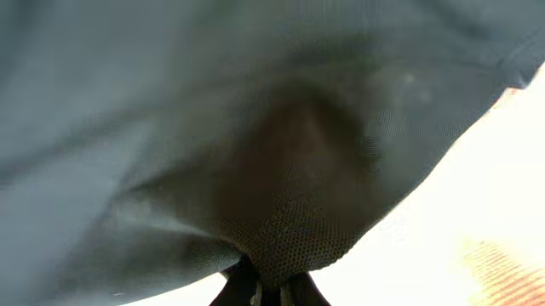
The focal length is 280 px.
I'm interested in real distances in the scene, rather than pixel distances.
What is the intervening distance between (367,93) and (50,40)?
7.63 inches

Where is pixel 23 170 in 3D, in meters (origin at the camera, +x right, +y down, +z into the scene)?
(-0.167, 0.013, 0.185)

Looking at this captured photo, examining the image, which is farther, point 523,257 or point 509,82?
point 523,257

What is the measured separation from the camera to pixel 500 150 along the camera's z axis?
0.612 ft

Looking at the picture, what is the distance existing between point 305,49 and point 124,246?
0.600 feet

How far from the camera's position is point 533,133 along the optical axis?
182mm

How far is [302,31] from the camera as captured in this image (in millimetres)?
162

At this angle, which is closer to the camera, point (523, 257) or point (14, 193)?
point (14, 193)

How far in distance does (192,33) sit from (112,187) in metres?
0.118

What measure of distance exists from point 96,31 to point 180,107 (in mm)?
65

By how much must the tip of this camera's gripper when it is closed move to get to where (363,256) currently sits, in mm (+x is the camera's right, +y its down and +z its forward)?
(73, 47, 121)

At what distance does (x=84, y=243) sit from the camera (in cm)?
19.7

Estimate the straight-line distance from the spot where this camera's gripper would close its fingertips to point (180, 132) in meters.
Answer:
0.114

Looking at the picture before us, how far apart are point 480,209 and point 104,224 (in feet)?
0.897

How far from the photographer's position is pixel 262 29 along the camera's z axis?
163 mm

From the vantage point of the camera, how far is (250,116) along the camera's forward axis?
0.173 metres

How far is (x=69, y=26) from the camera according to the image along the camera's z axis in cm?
16.1

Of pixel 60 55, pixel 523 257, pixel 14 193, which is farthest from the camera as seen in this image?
pixel 523 257

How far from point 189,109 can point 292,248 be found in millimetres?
125

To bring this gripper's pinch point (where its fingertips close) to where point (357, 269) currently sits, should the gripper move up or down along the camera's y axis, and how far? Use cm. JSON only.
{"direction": "down", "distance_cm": 6.0}

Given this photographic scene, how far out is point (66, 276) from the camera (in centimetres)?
20.0

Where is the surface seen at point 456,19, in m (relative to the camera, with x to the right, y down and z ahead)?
(0.109, -0.078, 0.161)

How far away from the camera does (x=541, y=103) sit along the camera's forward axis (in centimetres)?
17.6

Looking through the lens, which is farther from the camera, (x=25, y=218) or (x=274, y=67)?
(x=25, y=218)

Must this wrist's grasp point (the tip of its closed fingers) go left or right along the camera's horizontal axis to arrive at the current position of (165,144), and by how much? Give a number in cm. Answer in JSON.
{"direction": "left", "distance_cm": 6.9}

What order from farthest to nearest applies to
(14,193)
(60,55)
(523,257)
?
(523,257)
(14,193)
(60,55)

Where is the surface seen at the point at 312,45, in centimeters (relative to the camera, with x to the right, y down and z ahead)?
(2.5, -6.4, 16.5)
